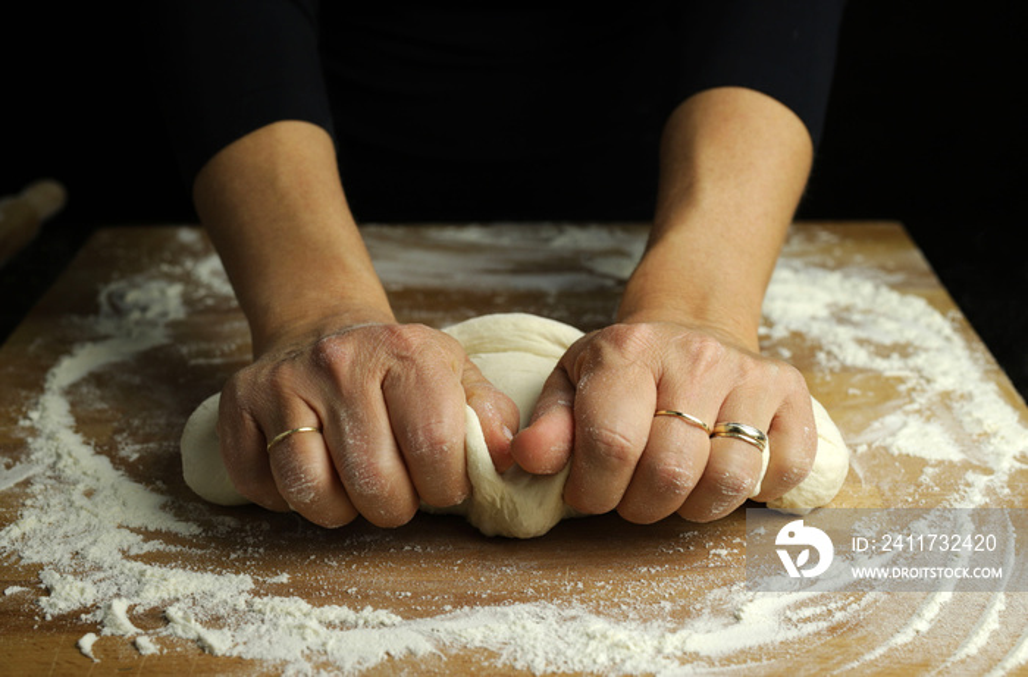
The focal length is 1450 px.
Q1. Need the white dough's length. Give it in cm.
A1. Approximately 24.5 centimetres.

